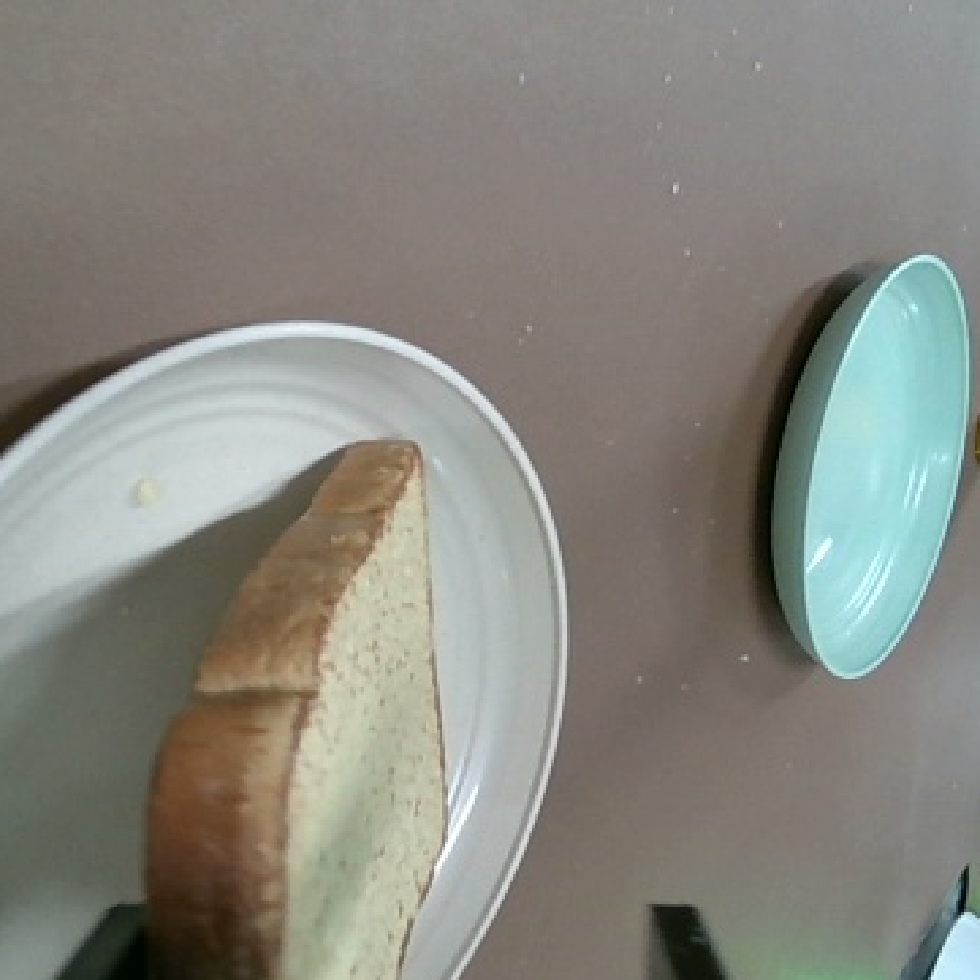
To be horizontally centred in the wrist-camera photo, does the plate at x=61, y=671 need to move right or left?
right
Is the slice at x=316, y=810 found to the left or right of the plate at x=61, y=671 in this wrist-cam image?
right
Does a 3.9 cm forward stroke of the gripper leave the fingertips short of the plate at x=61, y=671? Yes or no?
yes
